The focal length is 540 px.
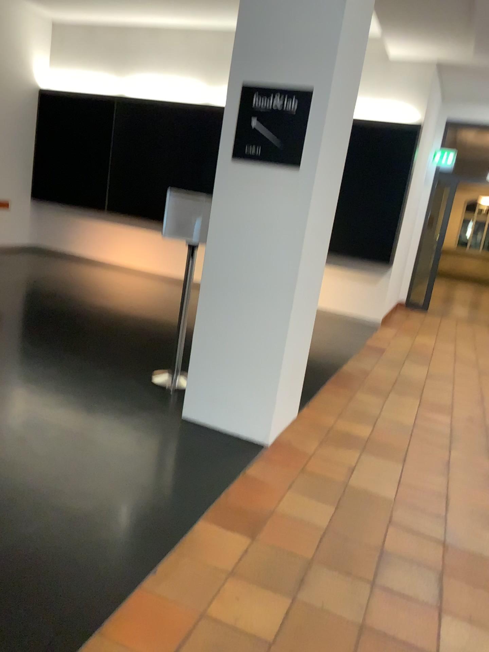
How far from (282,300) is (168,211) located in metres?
1.26

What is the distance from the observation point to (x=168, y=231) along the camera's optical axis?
386cm

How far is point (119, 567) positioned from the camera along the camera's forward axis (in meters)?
1.92

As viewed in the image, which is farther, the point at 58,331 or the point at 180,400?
the point at 58,331

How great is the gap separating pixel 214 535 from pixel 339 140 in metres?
2.23

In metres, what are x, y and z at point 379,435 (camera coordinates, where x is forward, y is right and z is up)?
(3.42, 0.86, -0.73)

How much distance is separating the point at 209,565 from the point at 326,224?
2.03m

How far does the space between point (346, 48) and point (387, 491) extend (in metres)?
2.27

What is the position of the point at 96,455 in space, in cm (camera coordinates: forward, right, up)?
(264, -72, -67)

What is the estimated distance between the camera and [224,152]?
9.93 feet

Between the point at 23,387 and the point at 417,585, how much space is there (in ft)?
7.97

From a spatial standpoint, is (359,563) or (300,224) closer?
(359,563)

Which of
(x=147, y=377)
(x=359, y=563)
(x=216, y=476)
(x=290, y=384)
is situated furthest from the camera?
(x=147, y=377)

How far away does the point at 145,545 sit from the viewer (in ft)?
6.76

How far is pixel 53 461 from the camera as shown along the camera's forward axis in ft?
8.34

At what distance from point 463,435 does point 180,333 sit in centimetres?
205

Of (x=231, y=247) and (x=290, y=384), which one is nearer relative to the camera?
(x=231, y=247)

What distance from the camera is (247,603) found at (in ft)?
6.05

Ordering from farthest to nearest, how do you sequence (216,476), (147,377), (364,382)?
(364,382) > (147,377) > (216,476)

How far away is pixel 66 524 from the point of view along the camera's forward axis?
210cm

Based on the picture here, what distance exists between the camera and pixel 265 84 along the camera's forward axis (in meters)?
2.88

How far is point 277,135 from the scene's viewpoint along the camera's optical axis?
2896 mm

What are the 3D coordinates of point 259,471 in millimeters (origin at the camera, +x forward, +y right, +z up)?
(2742, 82, -770)
